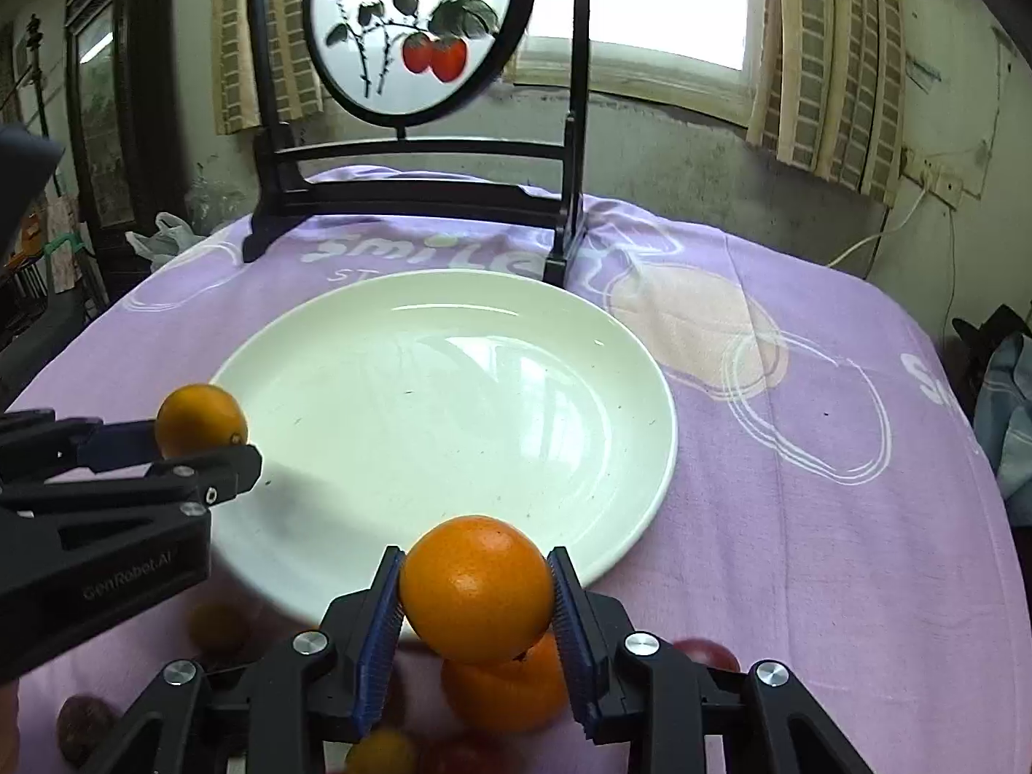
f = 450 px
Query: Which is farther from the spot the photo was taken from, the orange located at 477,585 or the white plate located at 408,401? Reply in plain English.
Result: Measured from the camera, the farther of the orange located at 477,585 and the white plate located at 408,401 is the white plate.
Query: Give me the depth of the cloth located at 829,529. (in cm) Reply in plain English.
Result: The distance between the lens and the cloth located at 829,529 is 18.9 cm.
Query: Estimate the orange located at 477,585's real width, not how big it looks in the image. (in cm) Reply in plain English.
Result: The real width of the orange located at 477,585 is roughly 3.5 cm.
